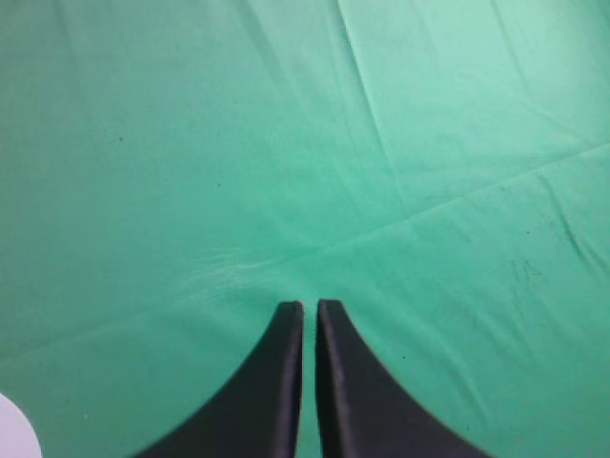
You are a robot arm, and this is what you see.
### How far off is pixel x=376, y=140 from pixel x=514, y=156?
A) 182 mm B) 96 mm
A

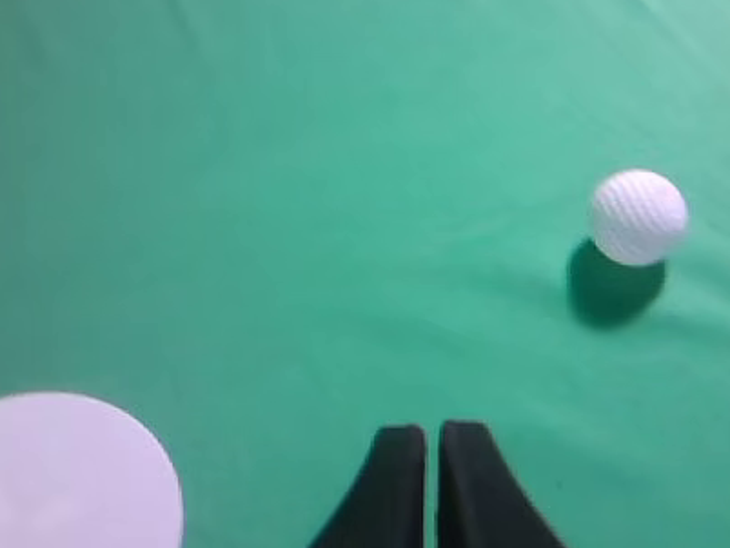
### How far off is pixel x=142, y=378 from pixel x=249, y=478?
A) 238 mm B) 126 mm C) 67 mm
C

